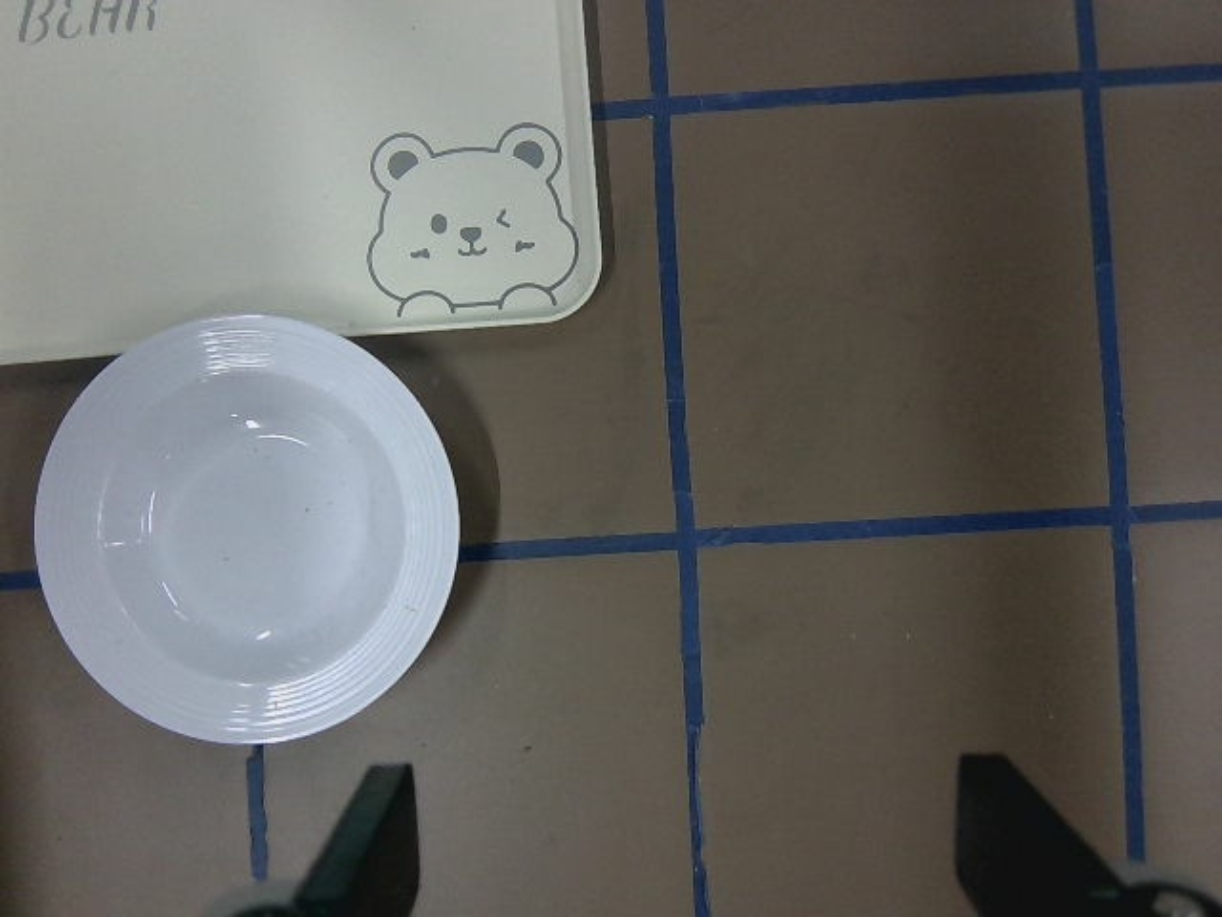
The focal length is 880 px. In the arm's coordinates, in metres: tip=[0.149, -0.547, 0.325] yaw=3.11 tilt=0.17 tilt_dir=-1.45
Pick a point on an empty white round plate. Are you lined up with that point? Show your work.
Empty white round plate: at (245, 526)
Spot straight below the gripper: (656, 610)
Error right in the image ~ -0.225 m
Error up in the image ~ 0.050 m
Image right, in the arm's axes = (cos(yaw), sin(yaw)) = (cos(3.11), sin(3.11)) = (-1.000, 0.032)
Image up, in the arm's axes = (-sin(yaw), cos(yaw)) = (-0.032, -1.000)
Move = error right * image right + error up * image up = -0.225 * (-1.000, 0.032) + 0.050 * (-0.032, -1.000) = (0.223, -0.057) m
New position = tip + move = (0.149, -0.547) + (0.223, -0.057) = (0.372, -0.604) m
Distance to move = sqrt(0.223**2 + (-0.057)**2) = 0.230 m
Lined up (within 0.02 m)? 0.230 >= 0.02, so no
